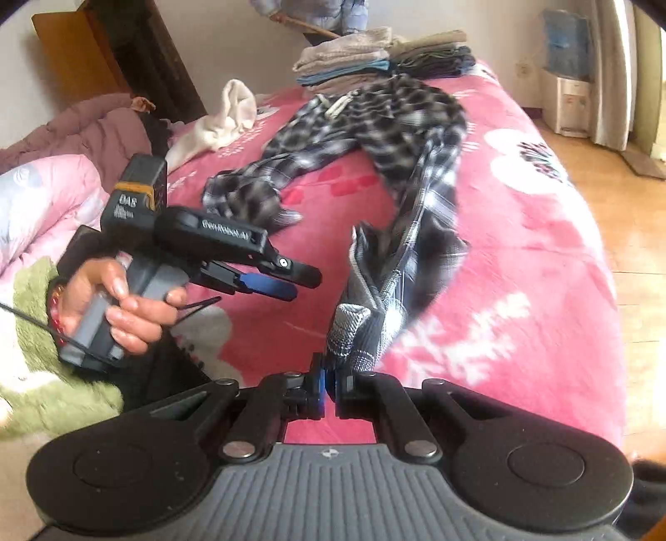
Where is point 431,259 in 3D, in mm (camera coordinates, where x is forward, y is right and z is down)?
(296, 99, -25)

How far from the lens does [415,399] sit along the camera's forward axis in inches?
3.38

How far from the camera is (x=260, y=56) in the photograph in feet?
5.82

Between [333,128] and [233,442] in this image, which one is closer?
[233,442]

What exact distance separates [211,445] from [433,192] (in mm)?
383

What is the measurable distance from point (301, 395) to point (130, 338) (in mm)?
198

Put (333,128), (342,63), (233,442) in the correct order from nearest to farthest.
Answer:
(233,442) < (333,128) < (342,63)

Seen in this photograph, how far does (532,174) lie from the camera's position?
356 mm

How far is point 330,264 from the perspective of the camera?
382 mm

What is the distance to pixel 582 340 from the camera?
213 mm

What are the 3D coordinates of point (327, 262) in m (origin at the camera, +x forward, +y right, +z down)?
(0.385, -0.006, -0.027)

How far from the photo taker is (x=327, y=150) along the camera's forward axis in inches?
21.34

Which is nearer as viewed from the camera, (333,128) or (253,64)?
(333,128)

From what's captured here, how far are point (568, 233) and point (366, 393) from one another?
1.134 feet

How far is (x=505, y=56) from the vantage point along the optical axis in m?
1.24

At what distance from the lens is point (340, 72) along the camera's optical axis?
2.805ft

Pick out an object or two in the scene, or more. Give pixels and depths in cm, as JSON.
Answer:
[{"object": "plaid trousers", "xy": [400, 137], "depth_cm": 49.1}]

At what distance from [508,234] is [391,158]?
0.781 feet
